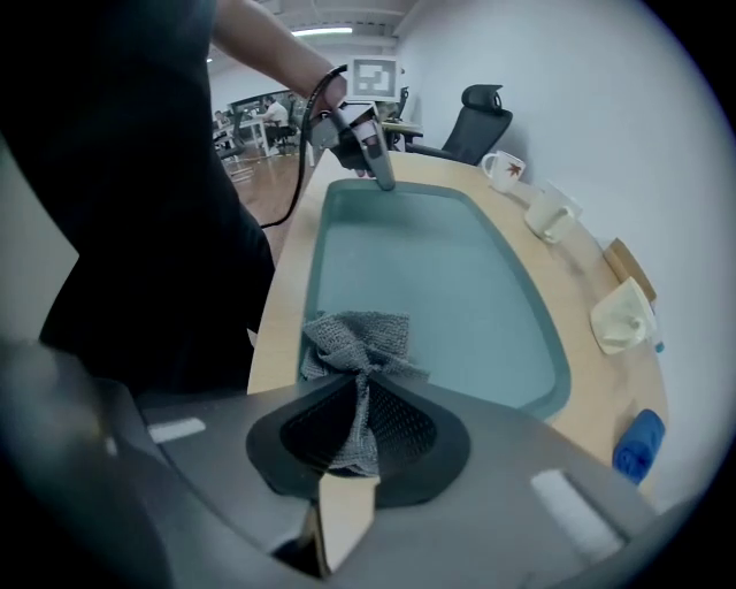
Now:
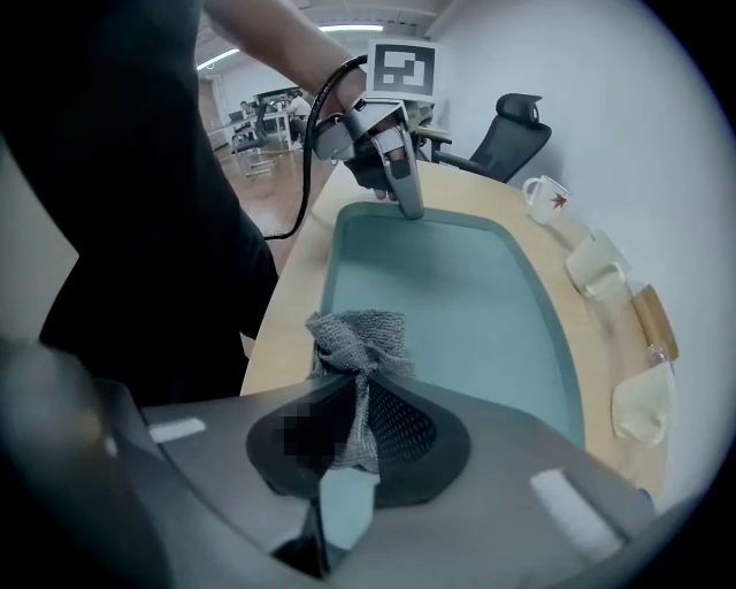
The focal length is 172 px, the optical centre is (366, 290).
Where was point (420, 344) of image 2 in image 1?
[400, 263]
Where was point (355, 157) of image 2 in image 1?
[339, 143]
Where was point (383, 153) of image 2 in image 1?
[361, 140]
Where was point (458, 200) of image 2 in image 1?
[425, 178]
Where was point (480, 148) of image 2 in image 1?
[450, 139]
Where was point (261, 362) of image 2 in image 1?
[279, 286]
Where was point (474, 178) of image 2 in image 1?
[443, 162]
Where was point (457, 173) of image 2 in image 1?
[427, 158]
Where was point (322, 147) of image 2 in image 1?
[314, 137]
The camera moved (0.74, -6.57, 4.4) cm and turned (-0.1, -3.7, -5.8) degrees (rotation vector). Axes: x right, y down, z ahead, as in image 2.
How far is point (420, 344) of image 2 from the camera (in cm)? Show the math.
In image 1: (400, 263)
Lens distortion: small
Corrected for the turn = (400, 263) rotated by (0.1, 3.7, 5.8) degrees = (414, 266)
Parallax in y = 266 - 344 = -78 px
Pixels from centre = 266 - 290 = -24 px
Depth = (focal length * move down - pixels from centre * move ahead) / parallax = (172 * (-6.57) - (-24) * 4.4) / (-78) = (-1130.04 - (-105.6)) / (-78) = -1024.44 / (-78) = 13.1 cm
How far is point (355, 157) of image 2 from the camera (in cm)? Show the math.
In image 1: (339, 143)
Lens distortion: too large to triangulate
Estimated depth ~ 17.1 cm
